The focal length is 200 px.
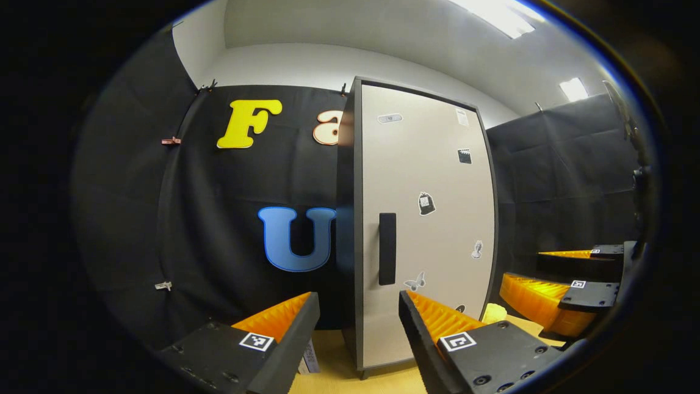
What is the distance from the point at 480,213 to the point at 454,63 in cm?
180.5

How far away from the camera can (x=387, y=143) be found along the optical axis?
15.26 inches

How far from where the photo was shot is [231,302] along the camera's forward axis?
631 millimetres

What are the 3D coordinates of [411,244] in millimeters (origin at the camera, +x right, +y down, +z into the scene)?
(120, 106, 363)

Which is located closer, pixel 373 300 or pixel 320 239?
pixel 373 300

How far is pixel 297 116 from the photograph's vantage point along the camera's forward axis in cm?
88.3

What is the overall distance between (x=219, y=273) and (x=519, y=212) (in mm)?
1740

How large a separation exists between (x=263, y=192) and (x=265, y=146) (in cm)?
24.2

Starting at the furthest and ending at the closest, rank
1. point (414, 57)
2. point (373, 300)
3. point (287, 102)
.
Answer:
point (414, 57) > point (287, 102) > point (373, 300)

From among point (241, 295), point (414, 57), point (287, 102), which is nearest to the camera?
point (241, 295)

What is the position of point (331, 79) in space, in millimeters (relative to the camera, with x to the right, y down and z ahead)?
(-133, -872, 1056)

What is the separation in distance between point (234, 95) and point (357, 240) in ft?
3.57

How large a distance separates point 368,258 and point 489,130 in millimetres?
1508

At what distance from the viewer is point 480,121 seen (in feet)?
1.46

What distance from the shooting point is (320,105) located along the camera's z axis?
0.94 m

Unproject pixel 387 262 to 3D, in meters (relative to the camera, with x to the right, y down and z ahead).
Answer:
(0.065, 0.130, 0.320)

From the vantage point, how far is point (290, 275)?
28.39 inches

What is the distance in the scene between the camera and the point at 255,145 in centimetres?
79.2

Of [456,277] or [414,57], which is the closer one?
[456,277]

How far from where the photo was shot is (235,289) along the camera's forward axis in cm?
64.9

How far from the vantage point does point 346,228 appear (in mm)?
438

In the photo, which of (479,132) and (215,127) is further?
(215,127)

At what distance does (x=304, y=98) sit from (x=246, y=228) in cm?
79.8
